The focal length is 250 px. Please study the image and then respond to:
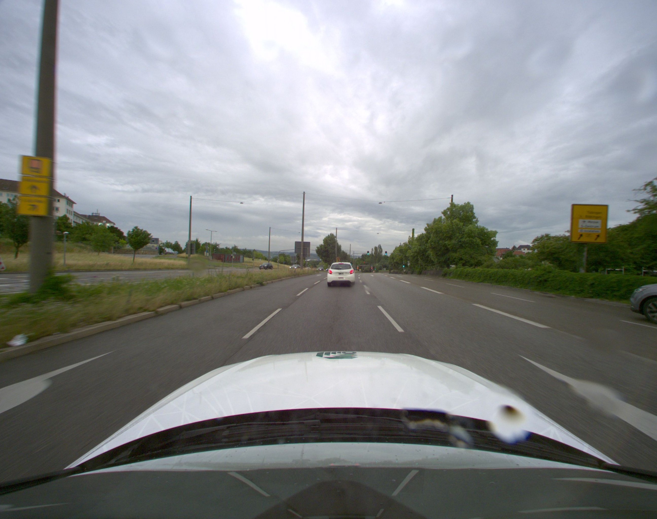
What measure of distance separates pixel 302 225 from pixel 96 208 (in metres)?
30.8

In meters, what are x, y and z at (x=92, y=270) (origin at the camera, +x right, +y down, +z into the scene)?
(-23.66, 1.16, 24.14)

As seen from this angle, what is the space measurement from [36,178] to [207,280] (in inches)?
232

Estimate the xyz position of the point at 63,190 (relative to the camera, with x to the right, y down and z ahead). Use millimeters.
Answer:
(-6546, -1628, 5968)

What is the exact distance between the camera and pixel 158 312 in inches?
275

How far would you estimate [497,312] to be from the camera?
6933mm

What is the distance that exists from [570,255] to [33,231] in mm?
50842

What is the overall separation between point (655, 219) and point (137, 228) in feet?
178

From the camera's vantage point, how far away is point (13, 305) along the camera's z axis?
5.21 meters

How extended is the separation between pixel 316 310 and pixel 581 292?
1312 cm

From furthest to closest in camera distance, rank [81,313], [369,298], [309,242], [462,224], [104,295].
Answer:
1. [309,242]
2. [462,224]
3. [369,298]
4. [104,295]
5. [81,313]

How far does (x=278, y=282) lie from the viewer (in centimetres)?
1730

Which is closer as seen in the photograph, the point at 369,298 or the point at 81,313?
the point at 81,313

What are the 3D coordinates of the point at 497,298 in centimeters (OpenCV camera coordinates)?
(669, 164, 998)

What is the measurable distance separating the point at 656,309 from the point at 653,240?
7.20 metres

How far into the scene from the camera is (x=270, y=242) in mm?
70569

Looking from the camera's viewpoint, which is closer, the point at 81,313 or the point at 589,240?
the point at 81,313

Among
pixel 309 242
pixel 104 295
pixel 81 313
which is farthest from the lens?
pixel 309 242

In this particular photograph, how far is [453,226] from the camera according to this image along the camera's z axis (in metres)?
30.7

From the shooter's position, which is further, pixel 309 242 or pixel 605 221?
pixel 309 242

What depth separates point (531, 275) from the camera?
49.7 feet

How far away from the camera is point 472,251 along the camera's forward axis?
89.2ft

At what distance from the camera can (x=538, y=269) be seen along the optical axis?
49.2 feet
